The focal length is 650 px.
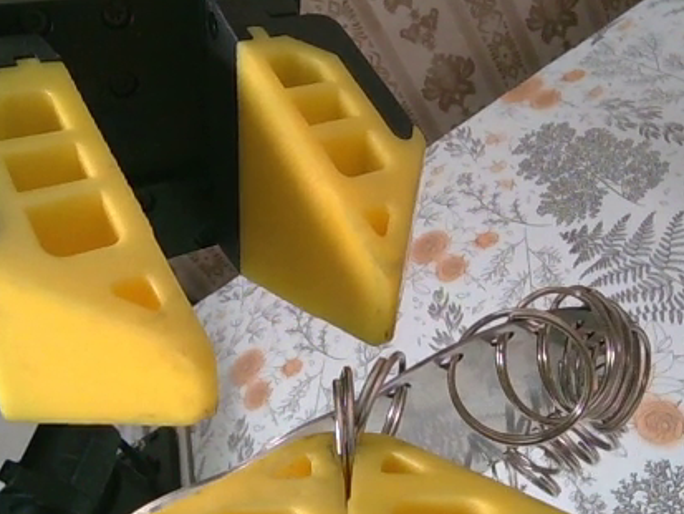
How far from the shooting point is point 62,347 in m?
0.09

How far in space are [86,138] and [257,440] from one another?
1.553 ft

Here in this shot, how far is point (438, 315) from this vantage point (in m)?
0.53

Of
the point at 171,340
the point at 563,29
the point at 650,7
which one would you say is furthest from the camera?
the point at 563,29

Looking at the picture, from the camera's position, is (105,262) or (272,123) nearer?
(105,262)

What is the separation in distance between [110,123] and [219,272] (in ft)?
2.15

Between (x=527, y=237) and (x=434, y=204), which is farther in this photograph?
(x=434, y=204)

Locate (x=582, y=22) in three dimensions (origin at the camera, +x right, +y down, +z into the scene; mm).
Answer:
(282, -275, 744)

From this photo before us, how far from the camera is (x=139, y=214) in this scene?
9.5cm

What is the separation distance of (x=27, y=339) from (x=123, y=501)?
0.45 meters

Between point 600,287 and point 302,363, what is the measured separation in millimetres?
257

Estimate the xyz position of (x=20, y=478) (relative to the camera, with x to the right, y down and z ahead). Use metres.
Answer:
(-0.206, 0.141, 0.417)

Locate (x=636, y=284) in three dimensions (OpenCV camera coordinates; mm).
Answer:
(205, 19, 451)

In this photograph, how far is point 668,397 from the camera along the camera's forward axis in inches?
15.33

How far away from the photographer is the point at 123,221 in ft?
0.31

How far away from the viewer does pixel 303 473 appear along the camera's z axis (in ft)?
0.27

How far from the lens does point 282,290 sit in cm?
14.0

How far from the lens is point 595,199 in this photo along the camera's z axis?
1.720 feet

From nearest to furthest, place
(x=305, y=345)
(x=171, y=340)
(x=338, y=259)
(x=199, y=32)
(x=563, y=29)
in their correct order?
(x=171, y=340) < (x=338, y=259) < (x=199, y=32) < (x=305, y=345) < (x=563, y=29)

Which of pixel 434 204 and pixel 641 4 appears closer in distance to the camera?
pixel 434 204

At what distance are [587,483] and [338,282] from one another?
32.7 centimetres

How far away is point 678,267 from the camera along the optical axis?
0.44m

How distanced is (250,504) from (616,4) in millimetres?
815
